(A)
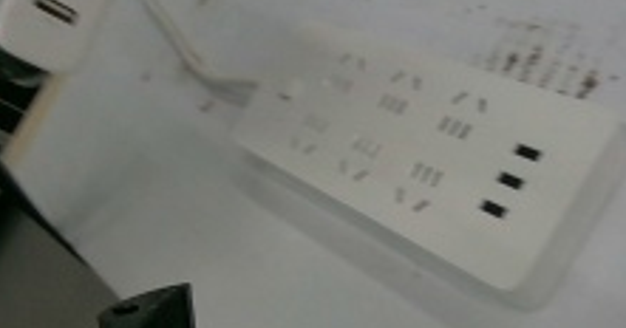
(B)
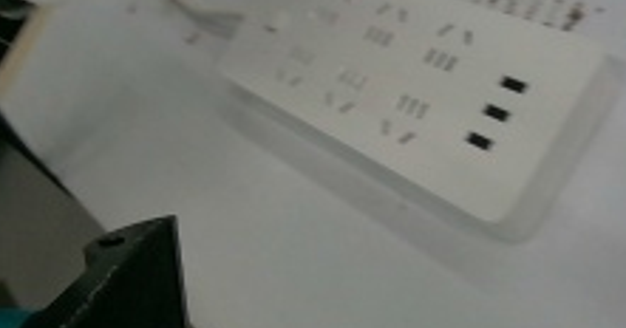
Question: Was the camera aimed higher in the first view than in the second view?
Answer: yes

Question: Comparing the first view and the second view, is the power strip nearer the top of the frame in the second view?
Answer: yes

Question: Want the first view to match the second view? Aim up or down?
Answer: down

